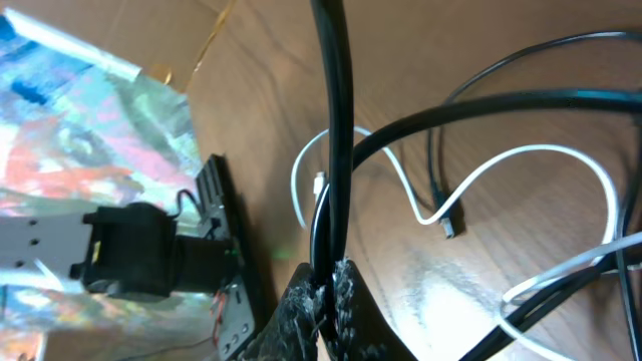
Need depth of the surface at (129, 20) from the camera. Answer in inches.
about 26.2 in
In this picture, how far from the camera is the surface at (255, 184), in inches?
about 17.3 in
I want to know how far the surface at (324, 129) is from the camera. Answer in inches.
about 14.5 in
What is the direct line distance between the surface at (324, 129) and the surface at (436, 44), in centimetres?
about 14.2 cm
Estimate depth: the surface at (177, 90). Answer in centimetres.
about 78.7 cm
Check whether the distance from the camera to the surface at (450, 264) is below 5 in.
nope
